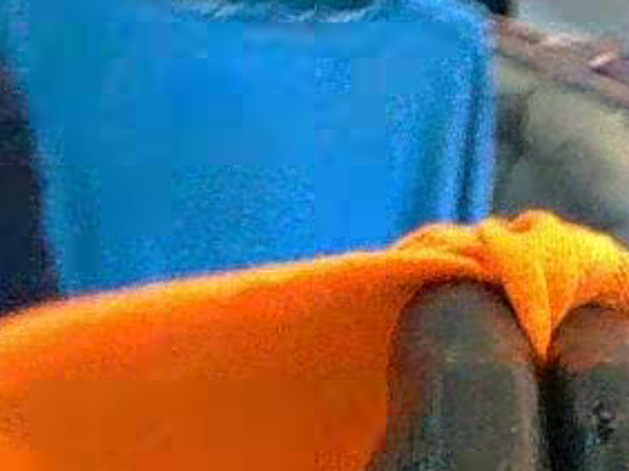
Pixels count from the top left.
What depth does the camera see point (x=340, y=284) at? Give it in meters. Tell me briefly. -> Around 0.094 m.
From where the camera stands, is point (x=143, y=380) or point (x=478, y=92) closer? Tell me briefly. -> That would be point (x=143, y=380).
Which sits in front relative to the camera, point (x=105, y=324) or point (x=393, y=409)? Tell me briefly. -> Point (x=393, y=409).
